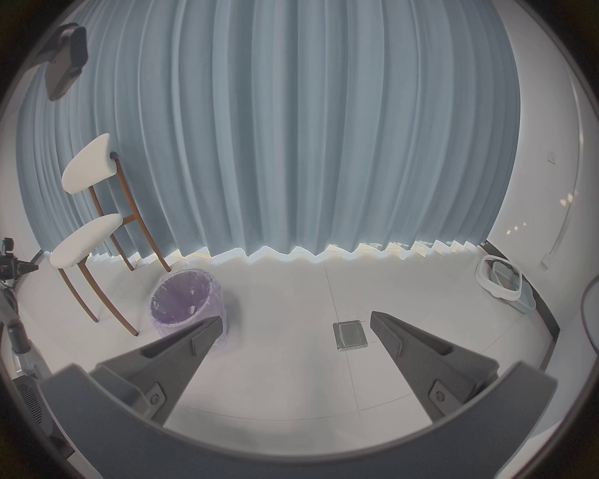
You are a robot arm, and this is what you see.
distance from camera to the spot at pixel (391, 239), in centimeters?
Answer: 87.4 cm.
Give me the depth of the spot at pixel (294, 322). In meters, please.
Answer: 0.607 m.
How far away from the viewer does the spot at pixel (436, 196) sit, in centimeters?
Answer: 70.1 cm.
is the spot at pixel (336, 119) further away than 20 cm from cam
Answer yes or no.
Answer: Yes.
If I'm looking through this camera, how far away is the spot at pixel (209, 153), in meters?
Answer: 0.627 m.
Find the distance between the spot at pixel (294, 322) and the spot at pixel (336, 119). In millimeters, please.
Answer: 819 mm.
